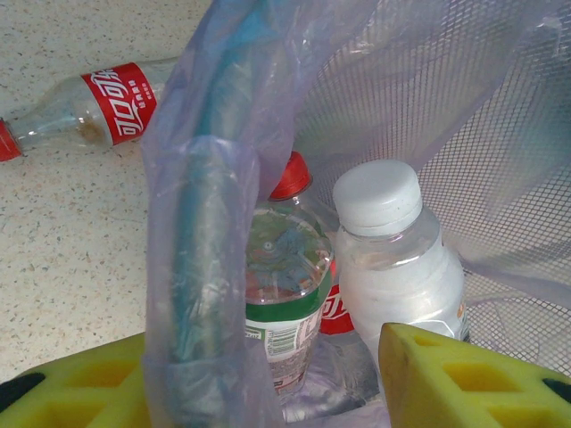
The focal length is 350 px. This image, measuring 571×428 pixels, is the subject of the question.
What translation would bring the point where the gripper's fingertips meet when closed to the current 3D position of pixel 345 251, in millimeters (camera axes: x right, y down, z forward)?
(28, -16, 76)

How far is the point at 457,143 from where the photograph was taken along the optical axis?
21.5 cm

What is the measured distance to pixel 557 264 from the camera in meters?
0.217

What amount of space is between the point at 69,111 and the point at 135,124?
0.161 feet

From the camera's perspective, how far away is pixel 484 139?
0.205 meters

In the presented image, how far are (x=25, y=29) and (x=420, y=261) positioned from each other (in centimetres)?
40.8

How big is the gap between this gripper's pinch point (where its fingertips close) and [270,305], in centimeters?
5.3

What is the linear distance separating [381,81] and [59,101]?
0.248 metres

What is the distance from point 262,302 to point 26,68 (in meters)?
0.339

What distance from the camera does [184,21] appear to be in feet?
1.312

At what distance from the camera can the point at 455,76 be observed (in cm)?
16.9

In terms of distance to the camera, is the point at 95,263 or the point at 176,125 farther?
the point at 95,263

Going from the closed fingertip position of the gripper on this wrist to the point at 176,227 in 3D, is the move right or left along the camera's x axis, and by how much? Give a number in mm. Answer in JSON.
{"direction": "left", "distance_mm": 20}

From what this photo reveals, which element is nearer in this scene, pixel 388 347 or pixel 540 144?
pixel 388 347

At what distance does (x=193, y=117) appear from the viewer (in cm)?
6.5

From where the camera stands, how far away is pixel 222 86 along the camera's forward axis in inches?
2.67

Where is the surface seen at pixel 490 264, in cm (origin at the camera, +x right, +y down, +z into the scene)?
(14.9, 3.7, 25.0)

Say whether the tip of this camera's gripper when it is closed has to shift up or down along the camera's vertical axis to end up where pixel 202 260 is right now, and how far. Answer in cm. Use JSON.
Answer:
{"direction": "up", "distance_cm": 2.7}

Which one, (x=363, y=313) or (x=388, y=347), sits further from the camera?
(x=363, y=313)

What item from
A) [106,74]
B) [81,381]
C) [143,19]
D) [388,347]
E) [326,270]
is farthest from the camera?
[143,19]

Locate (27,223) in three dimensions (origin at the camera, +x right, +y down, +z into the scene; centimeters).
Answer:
(-21.4, 0.8, 28.4)

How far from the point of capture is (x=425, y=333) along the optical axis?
81mm

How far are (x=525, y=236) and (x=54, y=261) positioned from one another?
355 millimetres

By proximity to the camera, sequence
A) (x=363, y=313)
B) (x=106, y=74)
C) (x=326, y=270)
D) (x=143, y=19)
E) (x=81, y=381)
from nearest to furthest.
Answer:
(x=81, y=381) < (x=326, y=270) < (x=363, y=313) < (x=106, y=74) < (x=143, y=19)

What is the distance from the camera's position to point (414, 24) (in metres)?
0.138

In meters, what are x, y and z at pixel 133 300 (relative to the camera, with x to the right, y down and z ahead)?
(-0.130, 0.075, 0.296)
